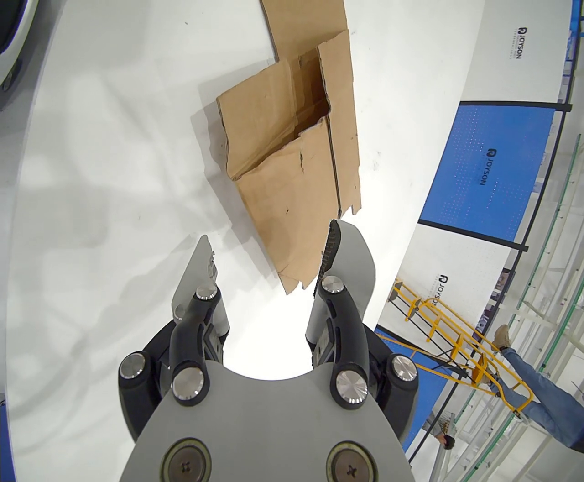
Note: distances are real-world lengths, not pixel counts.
Input: Point (63, 103) and point (97, 421): distance?
Output: 17.6 centimetres
Input: What's the length of the vector from point (174, 87) to point (71, 195)?
Output: 6.8 centimetres
Input: Report the depth value at point (63, 103).
Output: 8.0 centimetres
Input: Give me the depth of point (174, 87).
Output: 10.4 centimetres
Input: Give me the difference in range between point (240, 142) and point (71, 195), the first being farther.
Output: 3.5 centimetres
